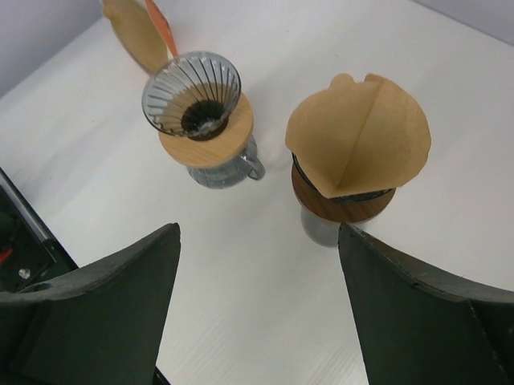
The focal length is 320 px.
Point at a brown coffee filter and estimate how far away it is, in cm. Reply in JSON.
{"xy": [357, 136], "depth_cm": 27.8}
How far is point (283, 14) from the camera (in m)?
0.576
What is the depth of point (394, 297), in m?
0.087
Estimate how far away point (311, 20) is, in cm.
56.2
